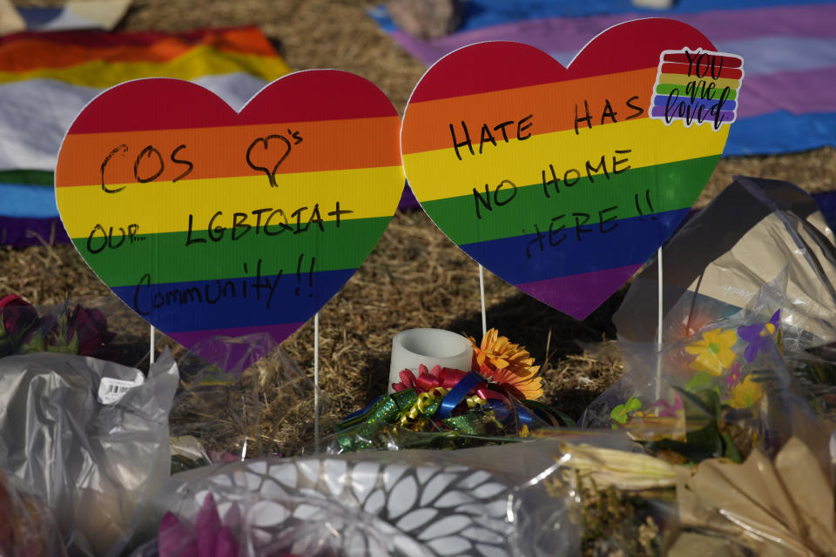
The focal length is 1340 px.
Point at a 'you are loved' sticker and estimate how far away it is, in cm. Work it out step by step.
Location: (697, 87)
Opposite edges: (653, 95), (742, 79)
Size in pixels = √((742 - 653)² + (95 - 79)²) = 90 px
True size ≈ 10.3 cm
Depth = focal length · true size / size in pixels = 1340 · 10.3 / 90 = 153.4 cm
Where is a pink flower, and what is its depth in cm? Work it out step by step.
Location: (428, 379)
Opposite edges: (392, 384), (467, 373)
Size in pixels = √((467 - 392)² + (384 - 373)²) = 76 px
True size ≈ 8.0 cm
Depth = focal length · true size / size in pixels = 1340 · 8.0 / 76 = 141.1 cm
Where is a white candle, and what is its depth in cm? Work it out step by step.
Location: (428, 352)
Opposite edges: (392, 356), (472, 348)
Size in pixels = √((472 - 392)² + (356 - 348)²) = 80 px
True size ≈ 8.9 cm
Depth = focal length · true size / size in pixels = 1340 · 8.9 / 80 = 149.1 cm
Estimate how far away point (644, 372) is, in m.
1.403
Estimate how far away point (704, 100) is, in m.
1.542
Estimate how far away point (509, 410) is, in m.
1.403
